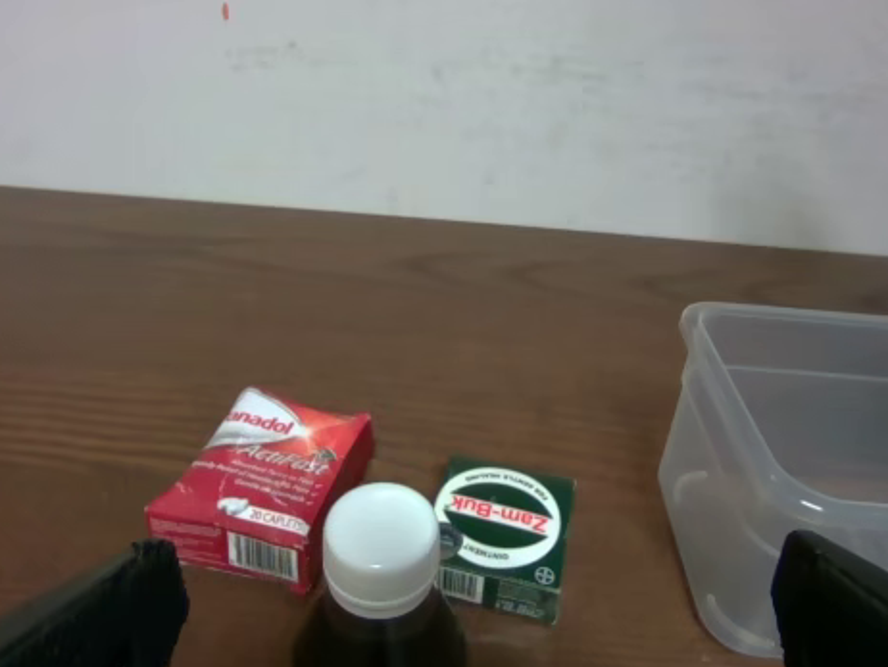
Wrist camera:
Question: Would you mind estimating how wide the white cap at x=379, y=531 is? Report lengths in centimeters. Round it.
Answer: It's about 3 cm across.

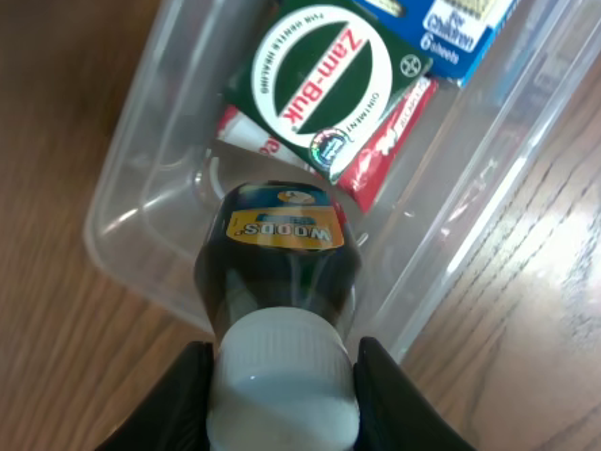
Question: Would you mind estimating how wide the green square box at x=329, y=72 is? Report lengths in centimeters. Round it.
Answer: It's about 6 cm across.

